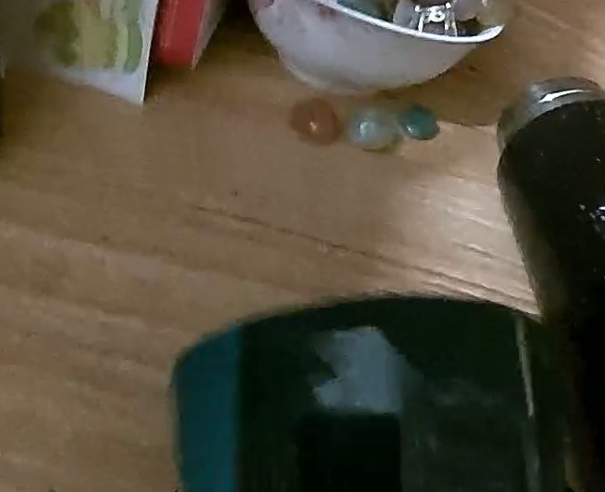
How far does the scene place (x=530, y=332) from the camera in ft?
0.273

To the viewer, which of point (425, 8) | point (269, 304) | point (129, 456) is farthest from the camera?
point (425, 8)

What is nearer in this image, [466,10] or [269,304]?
[269,304]

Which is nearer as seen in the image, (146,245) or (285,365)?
(285,365)

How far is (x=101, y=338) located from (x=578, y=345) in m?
0.132

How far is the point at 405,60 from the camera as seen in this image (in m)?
0.194

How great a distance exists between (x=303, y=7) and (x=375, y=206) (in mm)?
74

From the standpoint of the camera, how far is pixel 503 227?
8.32 inches

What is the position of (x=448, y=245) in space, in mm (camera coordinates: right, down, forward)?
(51, -1, 196)

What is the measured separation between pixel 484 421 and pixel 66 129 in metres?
0.164

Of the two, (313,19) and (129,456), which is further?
(313,19)

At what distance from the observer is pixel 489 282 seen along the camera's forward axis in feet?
0.626

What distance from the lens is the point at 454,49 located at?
192 mm

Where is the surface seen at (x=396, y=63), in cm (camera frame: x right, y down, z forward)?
(3.2, -6.6, 19.6)

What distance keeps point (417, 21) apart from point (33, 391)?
0.531 feet

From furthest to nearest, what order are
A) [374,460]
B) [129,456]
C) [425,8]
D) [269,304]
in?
[425,8] > [269,304] > [129,456] > [374,460]

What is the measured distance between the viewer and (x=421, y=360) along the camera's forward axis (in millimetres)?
74

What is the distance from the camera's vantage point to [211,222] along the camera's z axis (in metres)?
0.173

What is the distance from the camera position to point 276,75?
227 millimetres

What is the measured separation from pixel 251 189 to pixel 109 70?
69mm

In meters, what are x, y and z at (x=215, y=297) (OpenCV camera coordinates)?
(-0.024, 0.014, 0.157)

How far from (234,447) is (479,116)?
0.718 ft

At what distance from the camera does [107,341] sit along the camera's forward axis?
0.460ft
